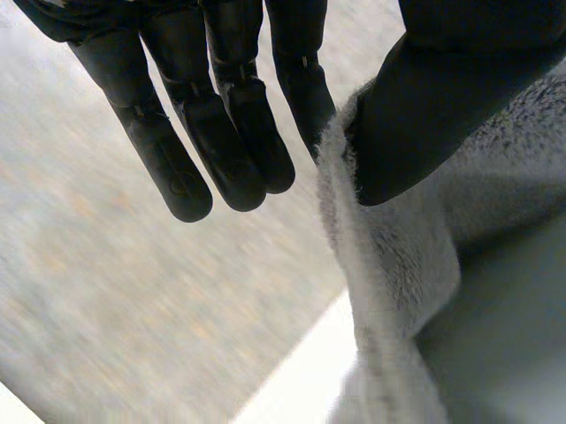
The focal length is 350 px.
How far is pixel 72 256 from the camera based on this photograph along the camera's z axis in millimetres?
575

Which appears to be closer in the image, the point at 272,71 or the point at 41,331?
the point at 41,331

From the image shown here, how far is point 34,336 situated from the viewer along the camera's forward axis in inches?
21.75

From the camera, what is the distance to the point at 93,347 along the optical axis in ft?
1.848

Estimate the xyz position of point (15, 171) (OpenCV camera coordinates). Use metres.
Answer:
(-0.450, -0.073, 0.577)

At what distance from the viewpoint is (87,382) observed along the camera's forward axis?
55.6 cm

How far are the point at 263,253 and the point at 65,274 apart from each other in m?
0.331

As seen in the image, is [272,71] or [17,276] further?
[272,71]

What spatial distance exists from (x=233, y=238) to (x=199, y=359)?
0.214 meters

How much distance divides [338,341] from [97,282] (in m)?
0.403

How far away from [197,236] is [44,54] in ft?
1.376

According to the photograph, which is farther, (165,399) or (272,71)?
(272,71)

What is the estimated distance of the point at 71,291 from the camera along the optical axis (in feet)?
1.864

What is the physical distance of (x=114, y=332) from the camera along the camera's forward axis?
22.47 inches

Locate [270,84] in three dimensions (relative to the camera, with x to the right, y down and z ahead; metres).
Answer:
(-0.026, -0.251, 0.663)

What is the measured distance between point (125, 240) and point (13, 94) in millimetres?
317

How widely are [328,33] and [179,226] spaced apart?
0.481 m

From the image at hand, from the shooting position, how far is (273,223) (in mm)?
633

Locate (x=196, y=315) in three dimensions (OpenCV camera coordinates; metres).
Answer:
(-0.149, 0.173, 0.593)

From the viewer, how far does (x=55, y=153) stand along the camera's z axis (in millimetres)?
590

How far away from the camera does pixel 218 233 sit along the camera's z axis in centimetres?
61.5
